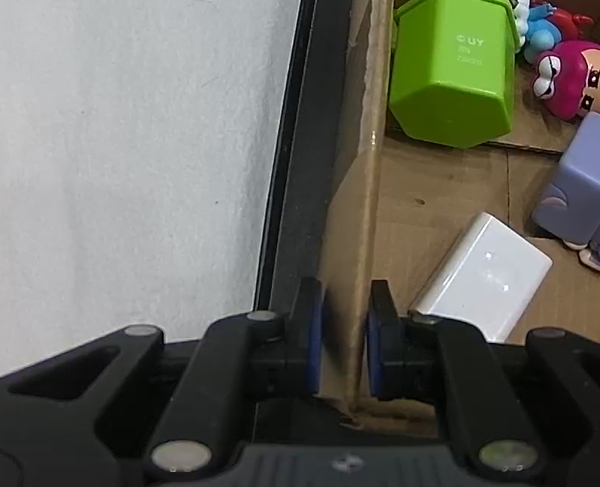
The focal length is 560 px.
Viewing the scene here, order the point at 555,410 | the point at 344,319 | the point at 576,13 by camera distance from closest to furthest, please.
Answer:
the point at 555,410, the point at 344,319, the point at 576,13

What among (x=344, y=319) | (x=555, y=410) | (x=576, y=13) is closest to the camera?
(x=555, y=410)

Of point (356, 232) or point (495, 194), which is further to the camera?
point (495, 194)

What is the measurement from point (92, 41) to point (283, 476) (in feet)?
0.885

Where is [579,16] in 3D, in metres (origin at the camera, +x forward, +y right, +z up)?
(0.231, 0.135, 0.107)

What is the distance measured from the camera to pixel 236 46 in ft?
0.887

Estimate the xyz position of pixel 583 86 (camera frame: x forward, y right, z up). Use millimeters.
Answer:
(217, 124, 66)

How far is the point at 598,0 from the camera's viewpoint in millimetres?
222

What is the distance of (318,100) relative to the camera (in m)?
0.262

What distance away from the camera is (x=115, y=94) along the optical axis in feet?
0.863

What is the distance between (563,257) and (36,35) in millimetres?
290

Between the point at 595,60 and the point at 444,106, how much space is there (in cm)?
8.1

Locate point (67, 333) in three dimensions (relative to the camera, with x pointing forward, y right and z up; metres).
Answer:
(0.236, -0.104, -0.043)

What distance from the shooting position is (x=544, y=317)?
0.727ft

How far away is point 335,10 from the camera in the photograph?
0.274m

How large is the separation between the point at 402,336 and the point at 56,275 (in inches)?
7.40

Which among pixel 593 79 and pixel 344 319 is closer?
pixel 344 319

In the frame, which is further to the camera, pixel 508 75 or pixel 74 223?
pixel 74 223

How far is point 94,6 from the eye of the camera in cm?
27.6

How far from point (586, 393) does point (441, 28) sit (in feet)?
0.541

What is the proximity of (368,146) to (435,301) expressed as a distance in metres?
0.087

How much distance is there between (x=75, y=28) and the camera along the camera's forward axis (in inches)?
10.72

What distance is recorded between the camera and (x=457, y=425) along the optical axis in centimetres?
6.9
